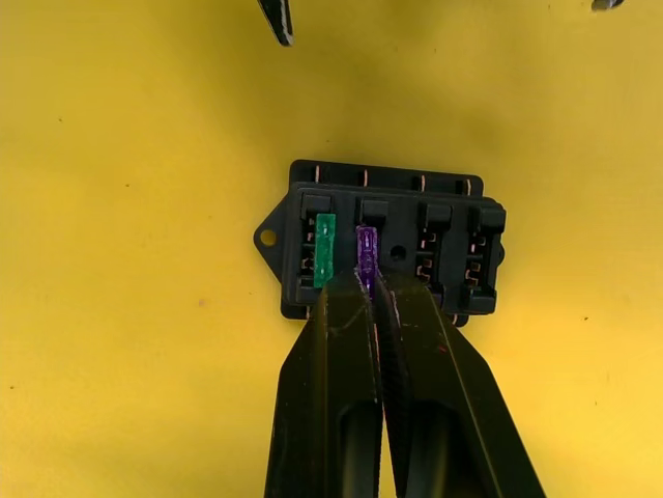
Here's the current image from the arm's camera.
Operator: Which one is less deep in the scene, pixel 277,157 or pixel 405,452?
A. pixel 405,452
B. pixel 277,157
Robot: A.
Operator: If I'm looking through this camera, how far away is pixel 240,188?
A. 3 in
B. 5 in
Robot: B.
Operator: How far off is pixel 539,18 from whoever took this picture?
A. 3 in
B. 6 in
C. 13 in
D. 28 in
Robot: B.
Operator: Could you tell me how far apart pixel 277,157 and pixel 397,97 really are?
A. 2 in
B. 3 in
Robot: A.
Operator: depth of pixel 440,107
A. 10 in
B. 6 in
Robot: B.
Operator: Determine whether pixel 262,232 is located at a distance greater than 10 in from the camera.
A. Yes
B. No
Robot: B.
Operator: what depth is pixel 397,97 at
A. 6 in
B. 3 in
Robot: A.
